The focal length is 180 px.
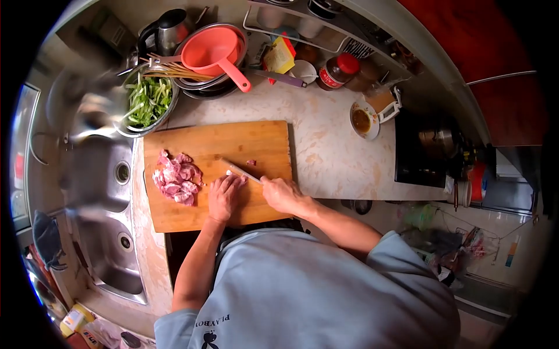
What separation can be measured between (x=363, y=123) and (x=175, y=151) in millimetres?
668

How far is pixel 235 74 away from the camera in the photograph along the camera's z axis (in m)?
0.345

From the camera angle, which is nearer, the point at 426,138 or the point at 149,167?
the point at 149,167

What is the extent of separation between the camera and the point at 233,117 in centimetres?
52.0

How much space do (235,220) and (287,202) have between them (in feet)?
0.621

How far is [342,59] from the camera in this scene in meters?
0.452

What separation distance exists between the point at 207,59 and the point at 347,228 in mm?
598

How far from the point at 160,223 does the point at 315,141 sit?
584 mm

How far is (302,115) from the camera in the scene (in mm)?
598

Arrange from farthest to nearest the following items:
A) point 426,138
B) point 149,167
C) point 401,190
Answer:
point 401,190 → point 426,138 → point 149,167

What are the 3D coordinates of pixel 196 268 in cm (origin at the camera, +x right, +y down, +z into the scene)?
(-19.0, 20.6, 31.8)

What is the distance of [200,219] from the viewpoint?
472mm

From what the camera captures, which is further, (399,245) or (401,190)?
(401,190)

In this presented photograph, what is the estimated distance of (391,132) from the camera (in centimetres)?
66.6

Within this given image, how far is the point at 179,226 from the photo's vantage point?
465 millimetres

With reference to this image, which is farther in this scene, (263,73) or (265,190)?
(263,73)

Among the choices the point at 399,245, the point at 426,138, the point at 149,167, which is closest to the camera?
the point at 399,245

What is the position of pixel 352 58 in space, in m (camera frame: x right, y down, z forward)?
(0.219, -0.365, 0.449)

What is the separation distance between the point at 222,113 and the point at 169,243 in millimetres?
510

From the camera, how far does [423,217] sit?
1.044 m

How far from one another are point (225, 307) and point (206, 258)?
17.8 cm

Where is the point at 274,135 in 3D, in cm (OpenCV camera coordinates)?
(-2.5, -11.5, 52.2)

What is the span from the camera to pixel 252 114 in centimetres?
54.0
